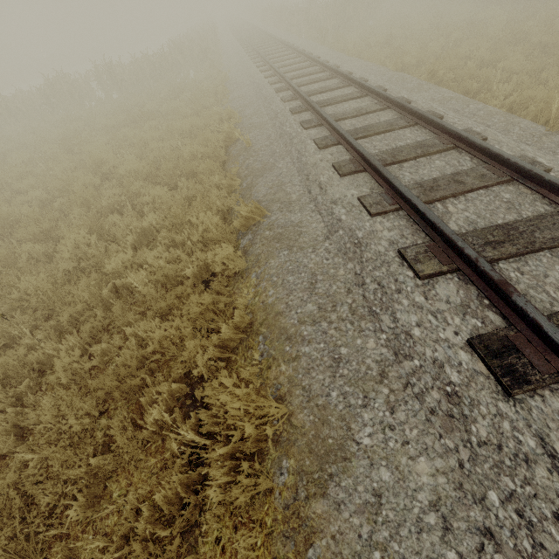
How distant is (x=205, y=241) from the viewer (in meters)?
4.73

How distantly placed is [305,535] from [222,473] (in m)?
0.81

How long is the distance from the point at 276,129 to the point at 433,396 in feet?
22.5

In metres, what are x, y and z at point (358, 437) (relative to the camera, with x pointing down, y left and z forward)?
(1.22, -0.61, 2.16)

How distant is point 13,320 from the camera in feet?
13.7

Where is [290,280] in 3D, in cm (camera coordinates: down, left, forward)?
(2, -13, 343)

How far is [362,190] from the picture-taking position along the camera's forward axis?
423 centimetres

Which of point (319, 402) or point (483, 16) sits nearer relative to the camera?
point (319, 402)

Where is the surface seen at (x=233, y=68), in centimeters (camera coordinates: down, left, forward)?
(-1071, 233, 1420)

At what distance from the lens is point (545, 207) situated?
131 inches

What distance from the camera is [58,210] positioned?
6.78 metres

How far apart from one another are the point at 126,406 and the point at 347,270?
119 inches

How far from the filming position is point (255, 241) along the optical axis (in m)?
4.29

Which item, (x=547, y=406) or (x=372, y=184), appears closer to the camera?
(x=547, y=406)

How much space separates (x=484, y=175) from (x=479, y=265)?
2048 mm

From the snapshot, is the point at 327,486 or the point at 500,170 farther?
the point at 500,170

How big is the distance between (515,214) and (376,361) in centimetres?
257

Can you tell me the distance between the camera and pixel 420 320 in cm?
261

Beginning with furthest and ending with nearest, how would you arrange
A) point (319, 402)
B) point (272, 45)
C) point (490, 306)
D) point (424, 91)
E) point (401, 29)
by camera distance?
point (272, 45)
point (401, 29)
point (424, 91)
point (490, 306)
point (319, 402)

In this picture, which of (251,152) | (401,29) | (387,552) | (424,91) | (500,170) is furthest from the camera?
(401,29)

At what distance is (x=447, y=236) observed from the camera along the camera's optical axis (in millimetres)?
2953

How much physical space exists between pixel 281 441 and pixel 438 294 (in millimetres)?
2011
